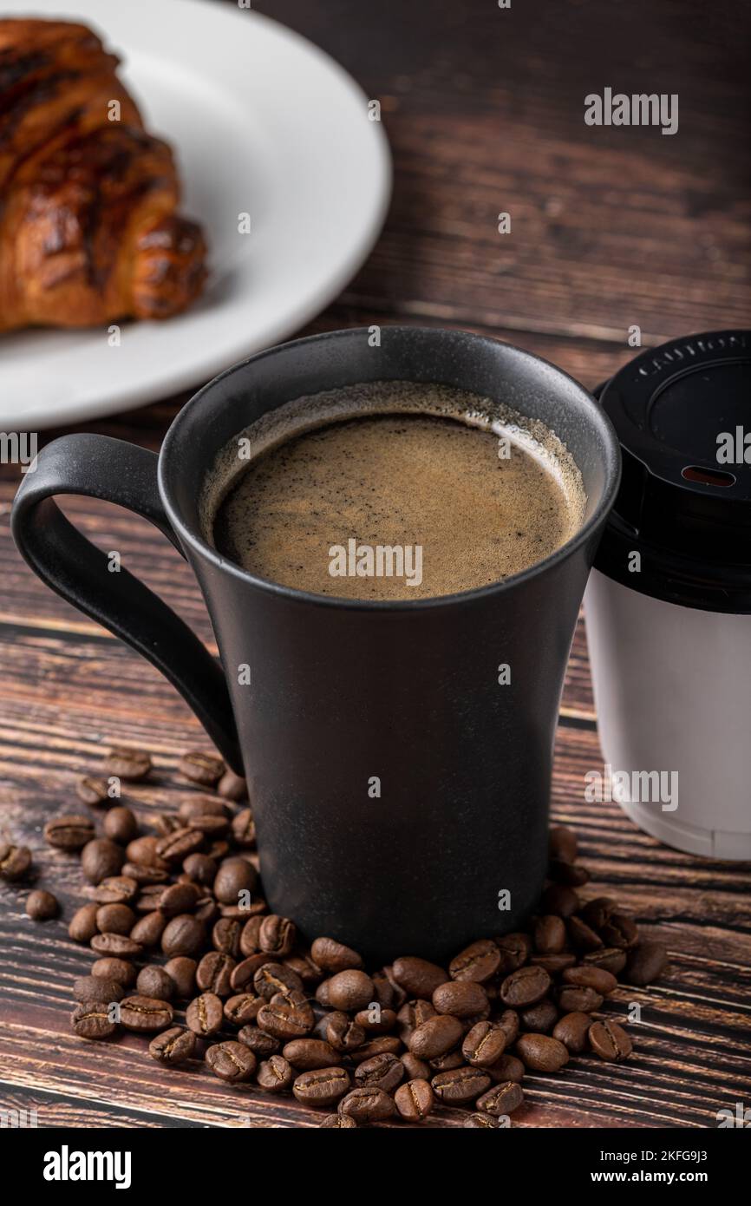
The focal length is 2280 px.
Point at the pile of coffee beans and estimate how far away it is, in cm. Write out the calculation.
Position in the image: (323, 986)
Endpoints: (0, 865), (627, 1044)
Apparent size = sqrt((627 - 0)**2 + (1044 - 865)**2) = 652 px
Actual size ~ 13.7 cm
Depth = focal length * actual size / apparent size = 2280 * 13.7 / 652 = 47.9 cm
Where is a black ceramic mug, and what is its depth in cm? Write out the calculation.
Position in the image: (355, 660)
Endpoints: (219, 380), (490, 930)
Apparent size = sqrt((490 - 219)**2 + (930 - 380)**2) = 613 px
Actual size ~ 12.2 cm
Depth = focal length * actual size / apparent size = 2280 * 12.2 / 613 = 45.4 cm
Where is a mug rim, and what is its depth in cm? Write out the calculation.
Position in the image: (388, 606)
Endpoints: (160, 490), (620, 472)
Apparent size = sqrt((620 - 160)**2 + (490 - 472)**2) = 460 px
Actual size ~ 8.5 cm
Depth = focal length * actual size / apparent size = 2280 * 8.5 / 460 = 42.1 cm
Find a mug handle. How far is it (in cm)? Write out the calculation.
Position in the image: (120, 589)
Endpoints: (47, 446), (243, 772)
Apparent size = sqrt((243 - 47)**2 + (772 - 446)**2) = 380 px
Actual size ~ 7.8 cm
Depth = focal length * actual size / apparent size = 2280 * 7.8 / 380 = 46.8 cm
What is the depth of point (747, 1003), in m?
0.482
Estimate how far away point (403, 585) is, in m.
0.437
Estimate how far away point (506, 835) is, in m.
0.470
